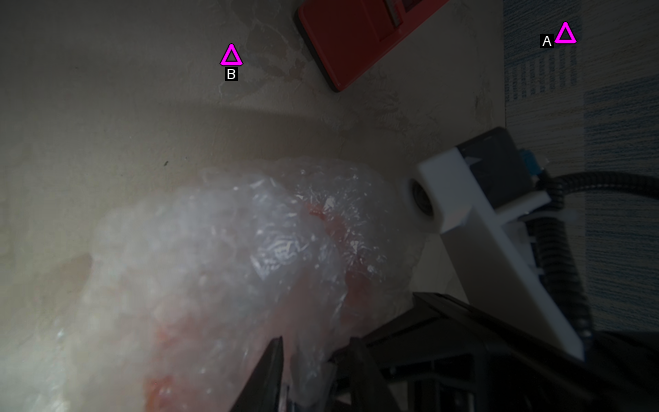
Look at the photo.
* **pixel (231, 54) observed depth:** 13.6 cm.
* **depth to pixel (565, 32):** 40.9 cm.
